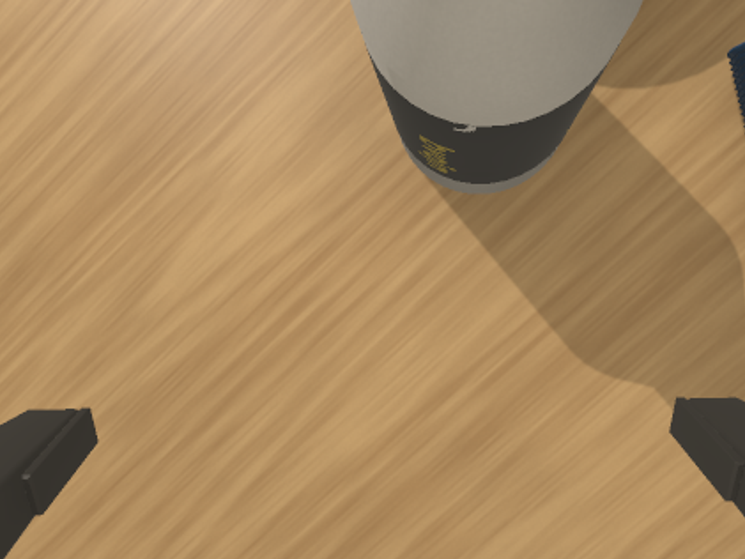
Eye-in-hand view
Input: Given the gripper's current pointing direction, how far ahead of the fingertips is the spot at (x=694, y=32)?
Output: 0.11m
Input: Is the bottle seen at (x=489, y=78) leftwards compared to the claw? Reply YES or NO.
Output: NO
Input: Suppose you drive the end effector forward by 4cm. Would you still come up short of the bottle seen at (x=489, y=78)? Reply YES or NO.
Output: NO
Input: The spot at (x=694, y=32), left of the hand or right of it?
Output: right
